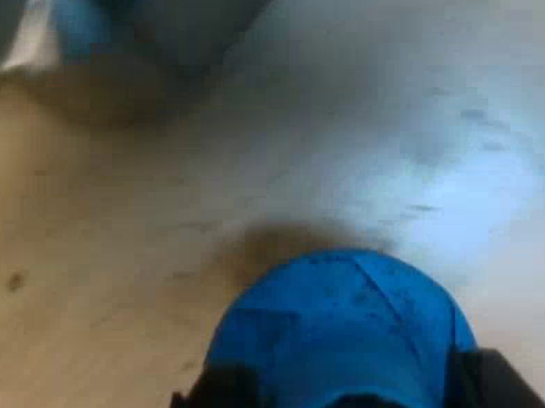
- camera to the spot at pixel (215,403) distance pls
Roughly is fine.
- Estimated at 101 millimetres.
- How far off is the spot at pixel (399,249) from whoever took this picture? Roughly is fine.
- It's roughly 187 millimetres from the lens.
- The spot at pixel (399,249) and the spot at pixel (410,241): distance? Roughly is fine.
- It's about 3 millimetres.
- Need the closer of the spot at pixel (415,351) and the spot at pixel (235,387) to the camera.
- I'd say the spot at pixel (235,387).
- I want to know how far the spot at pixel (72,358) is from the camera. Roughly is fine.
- The spot at pixel (72,358) sits about 188 millimetres away.
